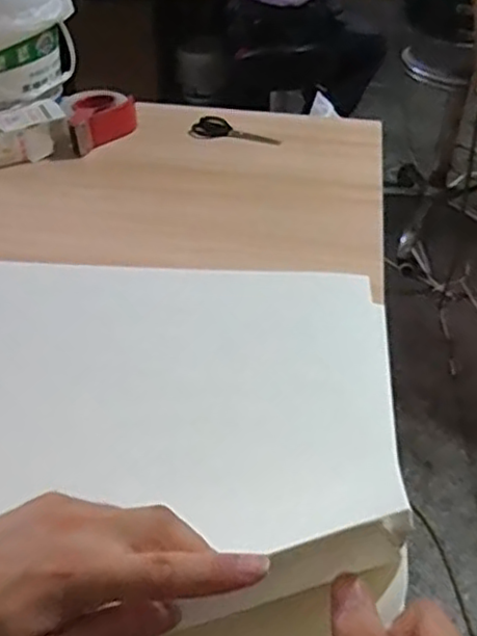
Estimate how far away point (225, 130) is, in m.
1.253
